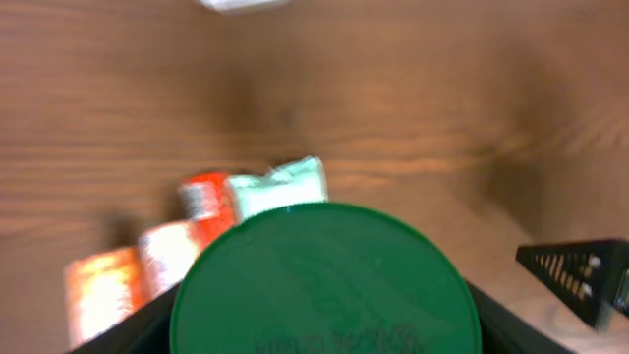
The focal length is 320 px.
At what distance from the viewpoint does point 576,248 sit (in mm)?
238

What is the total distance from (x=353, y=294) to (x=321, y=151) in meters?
0.27

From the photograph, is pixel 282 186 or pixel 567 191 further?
pixel 567 191

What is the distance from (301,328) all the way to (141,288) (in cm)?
22.8

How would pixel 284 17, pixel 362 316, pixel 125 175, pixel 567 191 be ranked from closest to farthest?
pixel 362 316
pixel 125 175
pixel 284 17
pixel 567 191

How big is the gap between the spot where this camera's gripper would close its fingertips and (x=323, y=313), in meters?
0.03

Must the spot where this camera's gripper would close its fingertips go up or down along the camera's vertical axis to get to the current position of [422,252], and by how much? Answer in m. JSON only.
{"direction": "up", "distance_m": 0.017}

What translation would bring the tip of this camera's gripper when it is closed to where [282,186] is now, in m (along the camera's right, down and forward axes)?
(-0.030, -0.026, 0.196)

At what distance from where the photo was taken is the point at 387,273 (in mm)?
69

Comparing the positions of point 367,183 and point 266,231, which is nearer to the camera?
point 266,231

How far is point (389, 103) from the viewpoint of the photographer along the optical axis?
0.36 meters

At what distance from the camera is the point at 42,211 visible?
260 mm

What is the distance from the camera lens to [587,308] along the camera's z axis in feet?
0.73

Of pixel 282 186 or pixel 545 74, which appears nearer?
pixel 282 186

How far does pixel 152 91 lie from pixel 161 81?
0.043ft

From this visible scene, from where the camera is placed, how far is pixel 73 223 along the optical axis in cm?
26.5

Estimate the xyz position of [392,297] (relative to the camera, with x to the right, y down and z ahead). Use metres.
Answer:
(0.016, 0.025, 0.067)

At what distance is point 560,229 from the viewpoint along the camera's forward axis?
0.40m

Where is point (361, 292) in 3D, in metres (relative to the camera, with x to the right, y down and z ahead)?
(0.009, 0.024, 0.067)

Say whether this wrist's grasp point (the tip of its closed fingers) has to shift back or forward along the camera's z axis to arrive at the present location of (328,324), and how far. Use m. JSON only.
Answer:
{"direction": "back", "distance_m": 0.031}

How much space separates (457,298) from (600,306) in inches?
9.07

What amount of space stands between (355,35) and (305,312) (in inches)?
13.71

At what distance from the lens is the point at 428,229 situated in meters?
0.35

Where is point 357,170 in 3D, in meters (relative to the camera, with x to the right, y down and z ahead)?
(0.043, -0.007, 0.338)

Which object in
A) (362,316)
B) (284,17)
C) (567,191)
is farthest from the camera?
(567,191)

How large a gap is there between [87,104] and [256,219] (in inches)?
11.28

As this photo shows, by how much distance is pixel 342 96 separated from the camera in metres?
0.34
